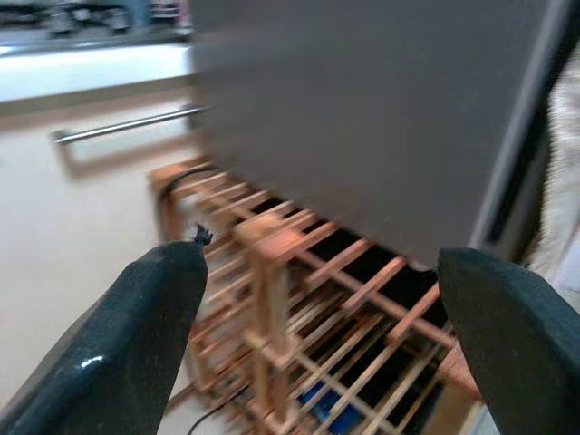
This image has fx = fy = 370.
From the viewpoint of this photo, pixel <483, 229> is 31.0 cm away.
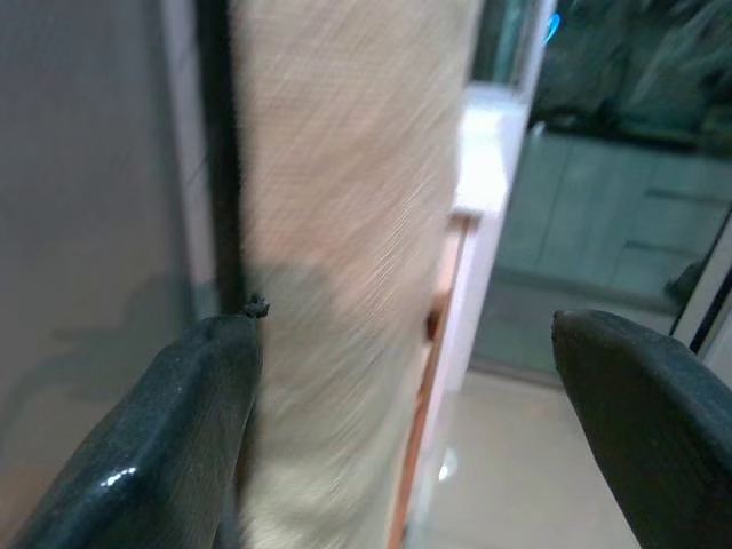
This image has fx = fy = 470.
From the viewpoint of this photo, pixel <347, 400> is 11.7 cm away.
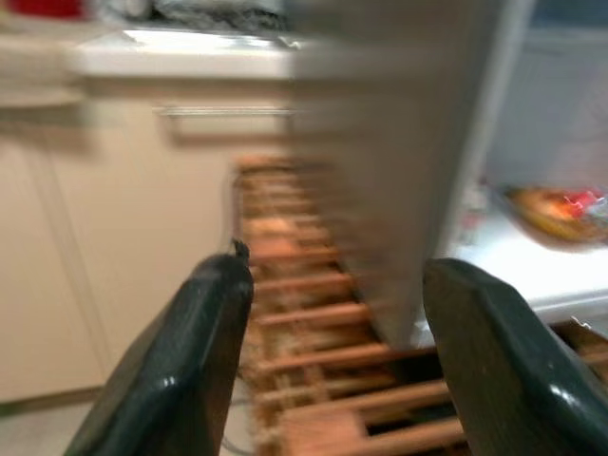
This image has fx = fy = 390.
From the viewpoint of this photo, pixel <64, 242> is 64.6 cm away.
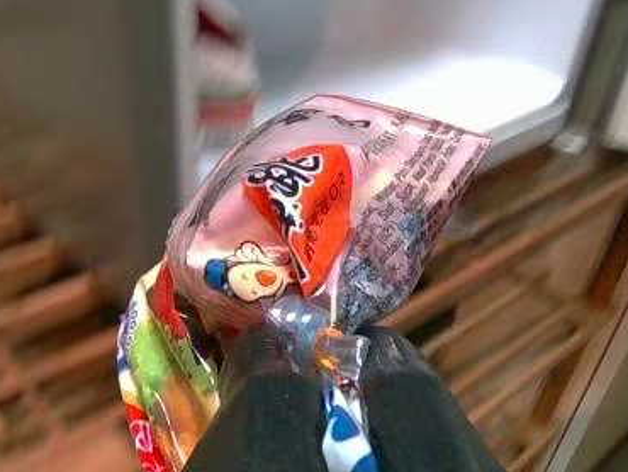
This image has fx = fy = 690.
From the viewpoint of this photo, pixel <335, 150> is 10.2 cm away.
